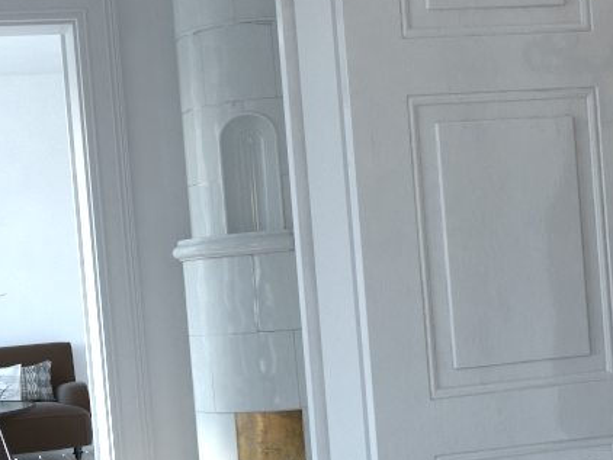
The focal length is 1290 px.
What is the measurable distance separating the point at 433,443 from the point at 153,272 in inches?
124

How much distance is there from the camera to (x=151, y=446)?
547 centimetres

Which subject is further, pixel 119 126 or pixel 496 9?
pixel 119 126

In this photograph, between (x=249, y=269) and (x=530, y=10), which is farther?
(x=249, y=269)

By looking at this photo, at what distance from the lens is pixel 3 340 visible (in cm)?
922

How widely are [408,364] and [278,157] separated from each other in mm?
2693

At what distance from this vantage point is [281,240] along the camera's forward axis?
5077mm

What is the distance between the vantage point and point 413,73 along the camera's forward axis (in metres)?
2.61

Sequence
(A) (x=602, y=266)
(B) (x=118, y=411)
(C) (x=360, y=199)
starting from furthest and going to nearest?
(B) (x=118, y=411), (A) (x=602, y=266), (C) (x=360, y=199)

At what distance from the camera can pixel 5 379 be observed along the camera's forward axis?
8.66 metres

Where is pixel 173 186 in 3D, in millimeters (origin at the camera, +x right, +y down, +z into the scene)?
(-583, -190, 5639)

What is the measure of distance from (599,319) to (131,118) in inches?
128

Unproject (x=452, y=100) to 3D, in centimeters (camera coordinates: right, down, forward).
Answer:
(29, -26, 264)

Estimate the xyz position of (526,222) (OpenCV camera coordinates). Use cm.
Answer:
(44, -1, 267)

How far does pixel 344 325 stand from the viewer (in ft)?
8.83

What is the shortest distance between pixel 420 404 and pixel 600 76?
78 cm

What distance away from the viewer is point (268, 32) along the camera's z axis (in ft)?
17.1

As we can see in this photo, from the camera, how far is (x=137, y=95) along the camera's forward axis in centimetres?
561

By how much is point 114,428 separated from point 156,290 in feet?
2.06

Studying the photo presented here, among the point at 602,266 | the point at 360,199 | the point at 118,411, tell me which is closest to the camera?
the point at 360,199

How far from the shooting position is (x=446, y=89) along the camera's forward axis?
8.64 ft

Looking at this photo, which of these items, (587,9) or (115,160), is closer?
(587,9)

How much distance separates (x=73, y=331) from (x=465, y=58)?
7133 mm
